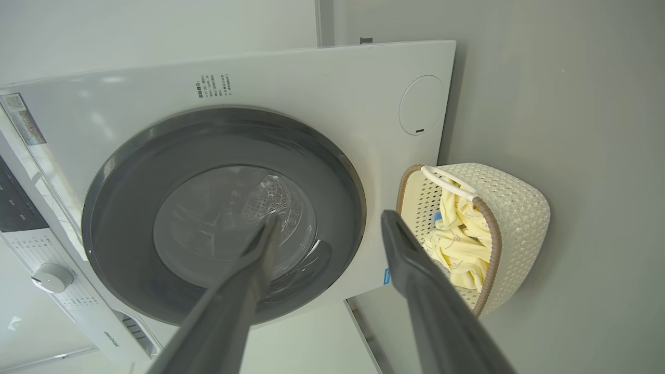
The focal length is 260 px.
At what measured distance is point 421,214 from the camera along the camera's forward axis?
550 mm

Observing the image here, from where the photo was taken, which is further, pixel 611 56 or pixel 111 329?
pixel 111 329

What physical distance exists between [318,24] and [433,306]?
3.389ft

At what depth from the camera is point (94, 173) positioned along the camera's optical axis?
0.348m

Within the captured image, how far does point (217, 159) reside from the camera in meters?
0.378

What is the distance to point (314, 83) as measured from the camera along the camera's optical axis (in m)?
0.393

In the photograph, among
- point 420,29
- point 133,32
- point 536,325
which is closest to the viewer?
point 536,325

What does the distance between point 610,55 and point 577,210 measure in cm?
19.7

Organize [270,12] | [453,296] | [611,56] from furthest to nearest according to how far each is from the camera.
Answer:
[270,12]
[611,56]
[453,296]

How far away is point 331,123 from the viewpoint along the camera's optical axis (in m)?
0.431

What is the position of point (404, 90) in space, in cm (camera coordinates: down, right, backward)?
(-17.0, 13.0, -45.0)

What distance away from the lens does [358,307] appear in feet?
4.565

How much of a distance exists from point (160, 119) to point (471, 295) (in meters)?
0.614

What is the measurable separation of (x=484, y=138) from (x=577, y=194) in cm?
17.0

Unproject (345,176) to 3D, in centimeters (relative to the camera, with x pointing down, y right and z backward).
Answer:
(-1.8, 2.4, -44.5)

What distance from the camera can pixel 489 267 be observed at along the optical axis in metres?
0.341

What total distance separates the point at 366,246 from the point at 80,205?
518 mm

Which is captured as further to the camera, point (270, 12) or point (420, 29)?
point (270, 12)

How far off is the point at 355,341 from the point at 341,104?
1189 millimetres

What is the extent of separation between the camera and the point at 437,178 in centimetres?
38.1

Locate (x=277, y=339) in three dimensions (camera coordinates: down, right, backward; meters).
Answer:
(0.742, -0.258, -1.226)

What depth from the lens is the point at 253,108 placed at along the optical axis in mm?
382
